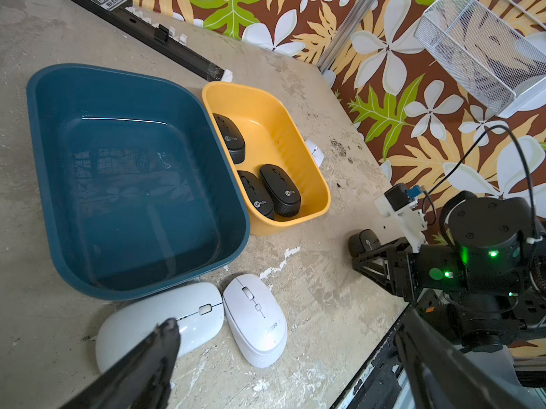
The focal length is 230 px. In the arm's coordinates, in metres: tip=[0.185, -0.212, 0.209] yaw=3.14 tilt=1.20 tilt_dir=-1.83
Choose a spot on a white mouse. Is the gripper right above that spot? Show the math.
White mouse: at (253, 311)
Where the gripper would land: (185, 365)
Gap right in the picture ≈ 0.055 m
Gap up in the picture ≈ 0.048 m
Picture right, in the arm's axes = (cos(yaw), sin(yaw)) = (cos(3.14), sin(3.14)) = (-1.000, 0.002)
Picture up, in the arm's axes = (-sin(yaw), cos(yaw)) = (-0.002, -1.000)
Move = gap right * picture right + gap up * picture up = 0.055 * (-1.000, 0.002) + 0.048 * (-0.002, -1.000) = (-0.055, -0.048) m
Goal = tip + move = (0.185, -0.212) + (-0.055, -0.048) = (0.130, -0.260) m
Length of the move = sqrt((-0.055)^2 + (-0.048)^2) = 0.073 m
Lined up (within 0.02 m)? 0.073 >= 0.02, so no
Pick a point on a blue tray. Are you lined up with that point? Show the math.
Blue tray: at (146, 215)
Where the gripper would land: (185, 365)
Gap right in the picture ≈ -0.082 m
Gap up in the picture ≈ 0.135 m
Picture right, in the arm's axes = (cos(yaw), sin(yaw)) = (cos(3.14), sin(3.14)) = (-1.000, 0.002)
Picture up, in the arm's axes = (-sin(yaw), cos(yaw)) = (-0.002, -1.000)
Move = gap right * picture right + gap up * picture up = -0.082 * (-1.000, 0.002) + 0.135 * (-0.002, -1.000) = (0.082, -0.135) m
Goal = tip + move = (0.185, -0.212) + (0.082, -0.135) = (0.267, -0.347) m
Length of the move = sqrt(0.082^2 + (-0.135)^2) = 0.158 m
Lined up (within 0.02 m)? 0.158 >= 0.02, so no
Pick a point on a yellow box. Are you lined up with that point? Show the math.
Yellow box: at (255, 111)
Where the gripper would land: (185, 365)
Gap right in the picture ≈ 0.016 m
Gap up in the picture ≈ 0.383 m
Picture right, in the arm's axes = (cos(yaw), sin(yaw)) = (cos(3.14), sin(3.14)) = (-1.000, 0.002)
Picture up, in the arm's axes = (-sin(yaw), cos(yaw)) = (-0.002, -1.000)
Move = gap right * picture right + gap up * picture up = 0.016 * (-1.000, 0.002) + 0.383 * (-0.002, -1.000) = (-0.017, -0.383) m
Goal = tip + move = (0.185, -0.212) + (-0.017, -0.383) = (0.168, -0.595) m
Length of the move = sqrt((-0.017)^2 + (-0.383)^2) = 0.383 m
Lined up (within 0.02 m)? 0.383 >= 0.02, so no
